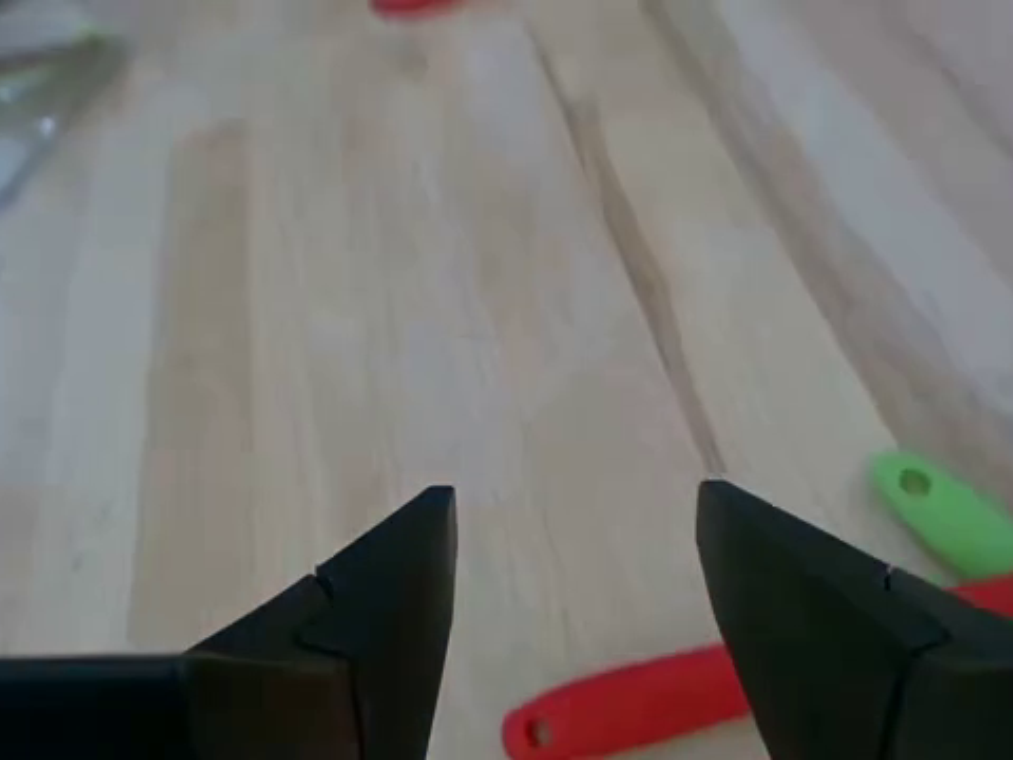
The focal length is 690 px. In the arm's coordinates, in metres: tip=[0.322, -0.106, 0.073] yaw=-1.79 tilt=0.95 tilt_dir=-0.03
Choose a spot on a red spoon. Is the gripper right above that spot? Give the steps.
Red spoon: pixel (663, 697)
Where the gripper would land: (626, 622)
Error right in the picture ≈ 0.008 m
Error up in the picture ≈ -0.019 m
Picture right, in the arm's axes = (cos(yaw), sin(yaw)) = (cos(-1.79), sin(-1.79)) = (-0.217, -0.976)
Picture up, in the arm's axes = (-sin(yaw), cos(yaw)) = (0.976, -0.217)
Move = error right × picture right + error up × picture up = 0.008 × (-0.217, -0.976) + (-0.019) × (0.976, -0.217) = (-0.020, -0.004) m
Target = tip + move = (0.322, -0.106) + (-0.020, -0.004) = (0.302, -0.110) m
Distance to move = √((-0.020)² + (-0.004)²) = 0.02040 m
Lined up (within 0.02 m)? 0.02040 ≥ 0.02, so no
